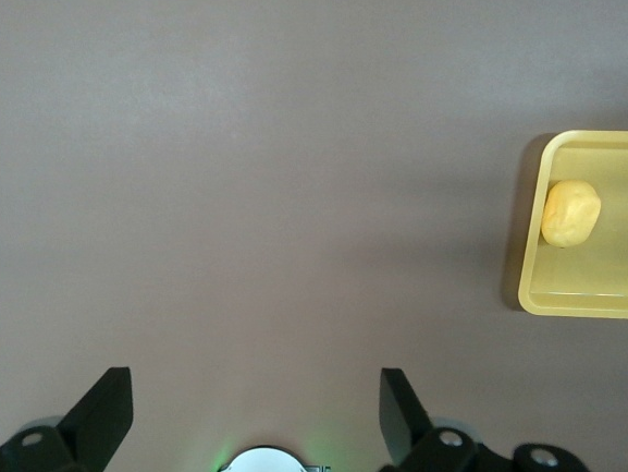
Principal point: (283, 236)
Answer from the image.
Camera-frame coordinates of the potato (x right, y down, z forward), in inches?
[14.8, -1.3, 21.5]
